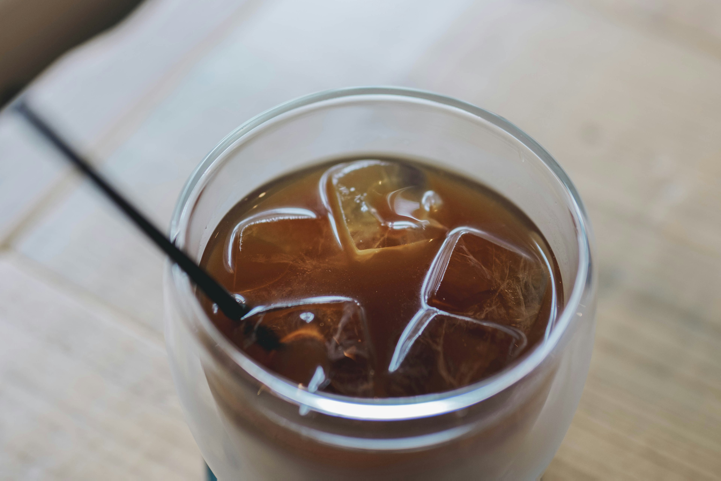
[INFO] which nearer the glass rim near (381,404) or the brown liquid near (386,277): the glass rim
[INFO] depth to the black straw near (154,233): 18.3 cm
[INFO] the spot at (448,150) or the spot at (128,310) nearer camera: the spot at (448,150)
